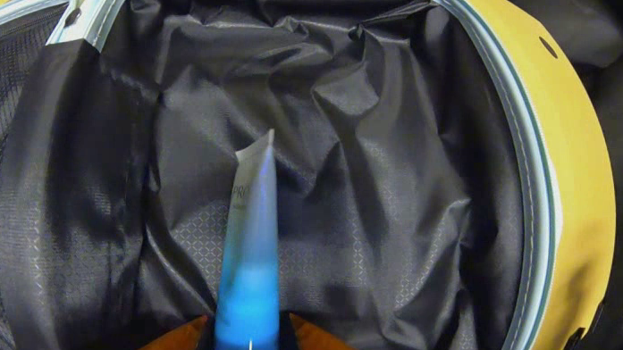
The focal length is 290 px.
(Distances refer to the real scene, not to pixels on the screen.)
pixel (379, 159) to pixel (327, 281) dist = 8 cm
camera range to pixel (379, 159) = 17 cm
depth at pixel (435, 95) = 18 cm
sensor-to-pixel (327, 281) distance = 14 cm
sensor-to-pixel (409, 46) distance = 19 cm
